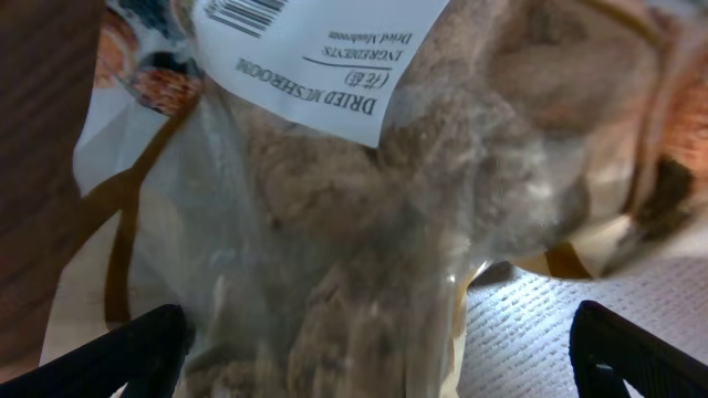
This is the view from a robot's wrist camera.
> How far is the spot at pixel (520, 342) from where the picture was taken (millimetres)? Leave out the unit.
120
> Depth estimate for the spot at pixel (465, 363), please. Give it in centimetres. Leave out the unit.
12.0
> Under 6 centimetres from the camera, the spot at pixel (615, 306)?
No
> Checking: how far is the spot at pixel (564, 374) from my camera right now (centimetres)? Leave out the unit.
12.7
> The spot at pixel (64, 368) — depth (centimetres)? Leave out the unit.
6.3
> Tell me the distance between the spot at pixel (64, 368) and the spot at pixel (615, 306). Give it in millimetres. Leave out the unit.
151
